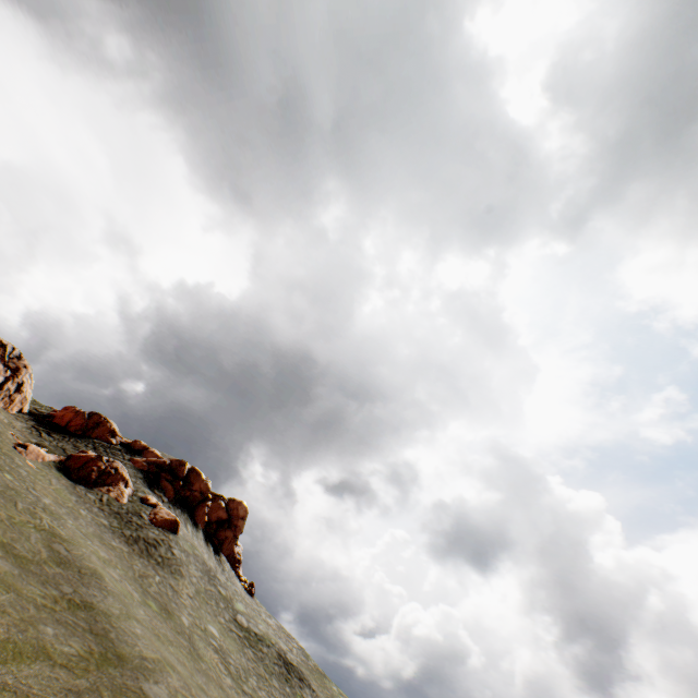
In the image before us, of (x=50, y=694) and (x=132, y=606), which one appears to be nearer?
(x=50, y=694)

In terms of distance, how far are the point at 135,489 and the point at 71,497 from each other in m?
8.55

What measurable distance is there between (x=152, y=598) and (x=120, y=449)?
26353mm

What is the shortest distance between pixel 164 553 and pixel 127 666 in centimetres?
1786

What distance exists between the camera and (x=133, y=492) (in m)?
33.3

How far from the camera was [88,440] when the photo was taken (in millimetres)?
40406

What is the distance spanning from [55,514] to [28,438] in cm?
1678

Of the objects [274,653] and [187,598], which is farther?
[274,653]

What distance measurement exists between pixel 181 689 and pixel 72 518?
1526 centimetres

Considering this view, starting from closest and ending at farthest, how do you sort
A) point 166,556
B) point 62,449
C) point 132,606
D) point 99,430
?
point 132,606, point 166,556, point 62,449, point 99,430

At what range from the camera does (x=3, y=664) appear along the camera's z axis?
8.89 meters

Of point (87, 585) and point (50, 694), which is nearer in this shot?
point (50, 694)

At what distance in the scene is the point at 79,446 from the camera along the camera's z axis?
37.5 m

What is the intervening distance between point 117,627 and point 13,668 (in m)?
5.63

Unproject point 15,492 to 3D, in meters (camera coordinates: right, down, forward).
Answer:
(-18.12, 7.80, 18.98)

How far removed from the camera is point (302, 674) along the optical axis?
28.2m

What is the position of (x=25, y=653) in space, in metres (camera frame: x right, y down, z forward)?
(-8.98, 8.47, 9.70)

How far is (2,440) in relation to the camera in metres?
25.8

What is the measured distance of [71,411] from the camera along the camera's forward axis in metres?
43.3

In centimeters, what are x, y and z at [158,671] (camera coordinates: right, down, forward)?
(-704, 1193, 1291)

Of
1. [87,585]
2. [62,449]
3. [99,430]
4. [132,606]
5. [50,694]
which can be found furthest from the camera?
[99,430]

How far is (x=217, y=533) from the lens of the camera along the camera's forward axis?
48219 millimetres

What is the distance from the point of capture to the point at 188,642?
63.7 ft
